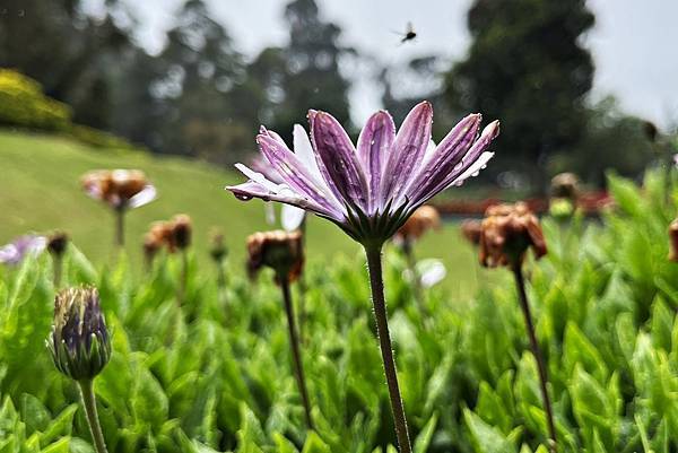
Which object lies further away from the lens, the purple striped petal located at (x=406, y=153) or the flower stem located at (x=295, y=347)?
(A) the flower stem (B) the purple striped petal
(A)
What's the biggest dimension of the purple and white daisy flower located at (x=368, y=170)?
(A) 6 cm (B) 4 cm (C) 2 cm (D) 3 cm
(A)
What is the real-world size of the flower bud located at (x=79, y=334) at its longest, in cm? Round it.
2 cm
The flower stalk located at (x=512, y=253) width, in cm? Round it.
2 cm
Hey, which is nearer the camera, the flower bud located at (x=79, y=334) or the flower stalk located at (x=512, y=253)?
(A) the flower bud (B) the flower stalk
(A)
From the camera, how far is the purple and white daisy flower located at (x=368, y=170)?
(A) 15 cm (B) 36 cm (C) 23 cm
(C)
